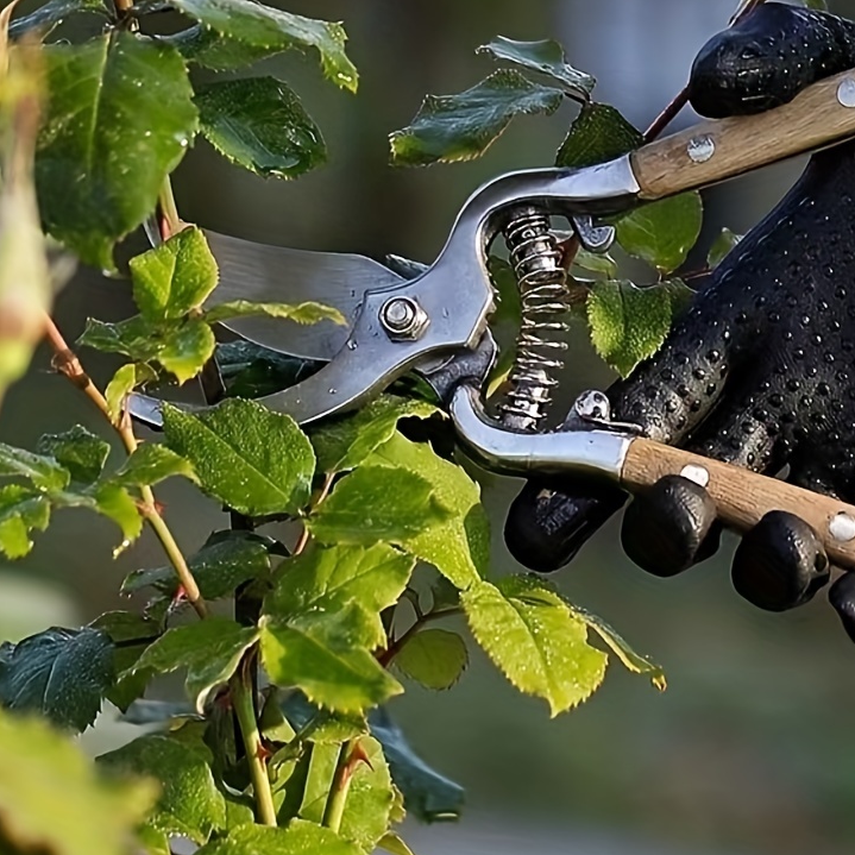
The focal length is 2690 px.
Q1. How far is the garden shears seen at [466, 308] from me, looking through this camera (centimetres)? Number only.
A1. 60.1

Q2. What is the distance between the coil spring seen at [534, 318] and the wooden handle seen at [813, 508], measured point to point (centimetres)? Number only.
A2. 7.6

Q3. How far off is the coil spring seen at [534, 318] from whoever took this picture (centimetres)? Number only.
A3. 61.0

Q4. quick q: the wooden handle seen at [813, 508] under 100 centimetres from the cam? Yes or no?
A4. Yes

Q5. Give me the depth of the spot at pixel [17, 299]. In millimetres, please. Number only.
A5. 379

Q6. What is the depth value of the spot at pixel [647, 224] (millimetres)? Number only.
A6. 634

